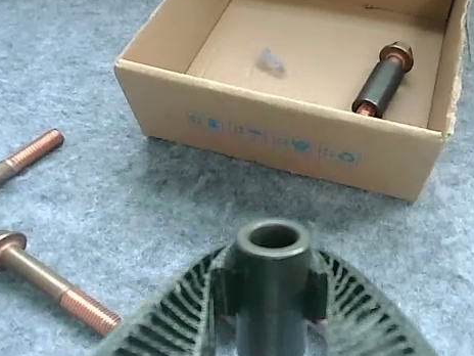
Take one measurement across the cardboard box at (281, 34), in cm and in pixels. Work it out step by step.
True span ≈ 15.8 cm
Edge pixels: (158, 5), (460, 77)
Span in the image = √((460 - 158)² + (77 - 5)²) = 310 px
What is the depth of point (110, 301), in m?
0.20
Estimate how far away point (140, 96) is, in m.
0.22
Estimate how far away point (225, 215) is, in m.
0.23
